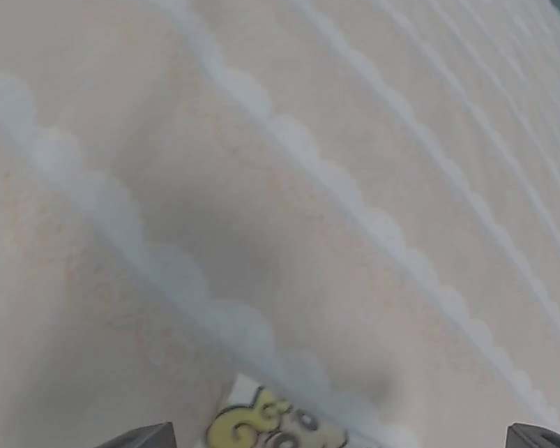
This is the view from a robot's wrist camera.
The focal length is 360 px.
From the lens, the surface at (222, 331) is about 11.8 centimeters away.
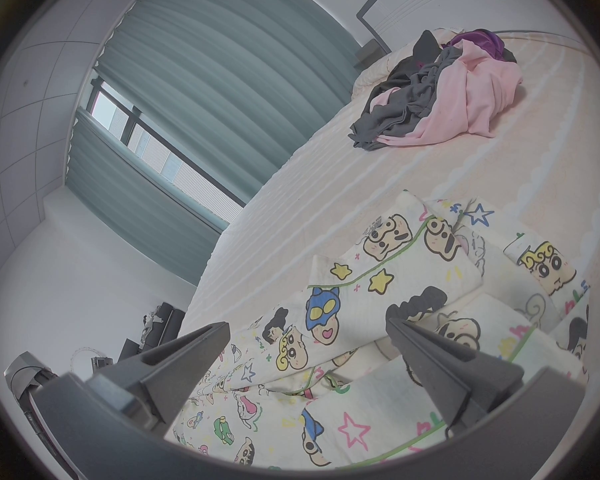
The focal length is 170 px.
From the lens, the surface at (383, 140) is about 28.1 centimeters away.
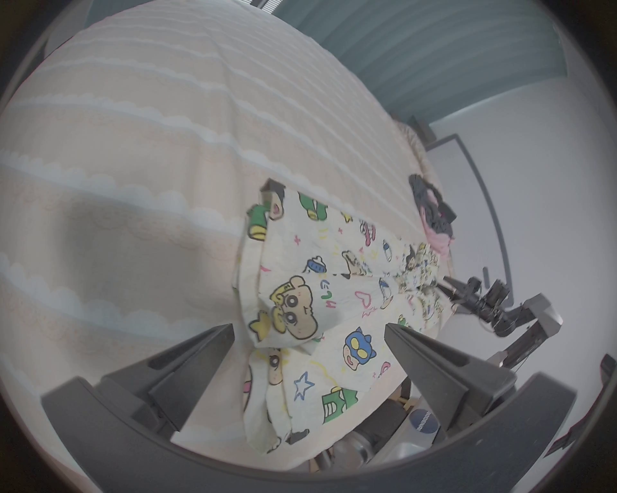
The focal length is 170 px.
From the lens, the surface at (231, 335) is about 8.4 centimeters away.
